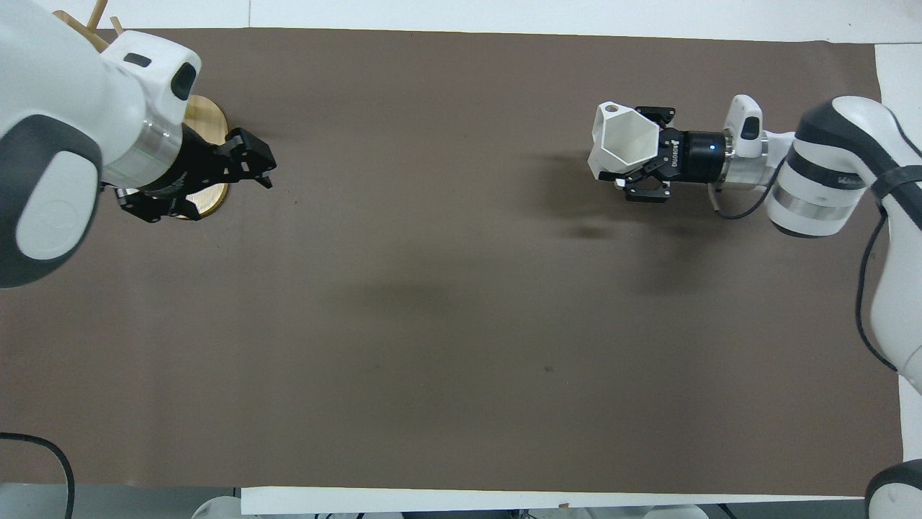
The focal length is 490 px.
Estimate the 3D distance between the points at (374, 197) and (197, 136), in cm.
41.6
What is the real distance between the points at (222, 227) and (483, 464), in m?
0.603
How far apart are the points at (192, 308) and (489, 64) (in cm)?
67.2
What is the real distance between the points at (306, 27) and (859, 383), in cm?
115.3
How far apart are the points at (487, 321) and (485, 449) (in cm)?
21.3
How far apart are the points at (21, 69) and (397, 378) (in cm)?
65.7
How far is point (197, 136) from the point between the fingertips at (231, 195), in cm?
13.3
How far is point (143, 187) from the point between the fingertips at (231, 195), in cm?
15.8
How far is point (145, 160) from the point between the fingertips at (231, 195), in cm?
19.9
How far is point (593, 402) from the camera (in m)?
0.835
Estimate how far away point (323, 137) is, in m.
0.875
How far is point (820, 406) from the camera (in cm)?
84.1
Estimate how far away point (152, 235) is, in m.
0.852
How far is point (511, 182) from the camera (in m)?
0.866
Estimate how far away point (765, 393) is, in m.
0.840
